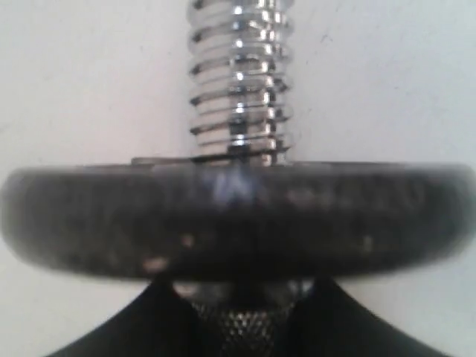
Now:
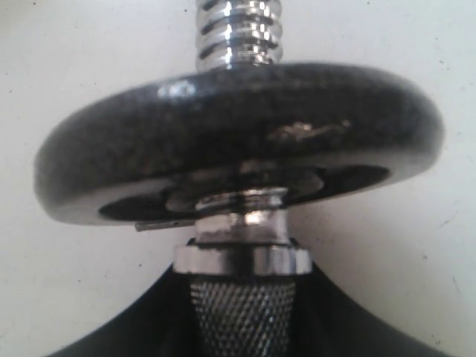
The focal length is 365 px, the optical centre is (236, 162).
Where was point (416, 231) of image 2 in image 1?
[474, 121]
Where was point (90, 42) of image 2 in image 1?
out of view
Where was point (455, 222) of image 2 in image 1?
out of view
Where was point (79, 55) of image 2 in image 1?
out of view
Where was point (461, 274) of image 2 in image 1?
out of view
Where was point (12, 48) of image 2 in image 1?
out of view
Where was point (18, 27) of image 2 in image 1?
out of view
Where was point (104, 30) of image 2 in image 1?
out of view
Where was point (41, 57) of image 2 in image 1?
out of view
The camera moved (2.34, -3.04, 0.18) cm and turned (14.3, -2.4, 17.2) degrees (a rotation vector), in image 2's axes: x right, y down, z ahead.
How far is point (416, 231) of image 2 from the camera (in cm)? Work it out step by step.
In image 1: (474, 121)
Lens distortion: small
Corrected for the turn = (474, 121) rotated by (-14.3, 2.4, -17.2) degrees = (481, 140)
Disparity in y = 140 - 231 = -91 px
Pixels from centre = 140 - 162 = -22 px
Depth = (focal length · move down - pixels from centre · move ahead) / disparity = (365 · (-3.04) - (-22) · 0.18) / (-91) = (-1109.6 - (-3.96)) / (-91) = -1105.64 / (-91) = 12.1 cm
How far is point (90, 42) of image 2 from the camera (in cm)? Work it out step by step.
In image 1: out of view, so can't triangulate
Estimated depth ≈ 15.8 cm
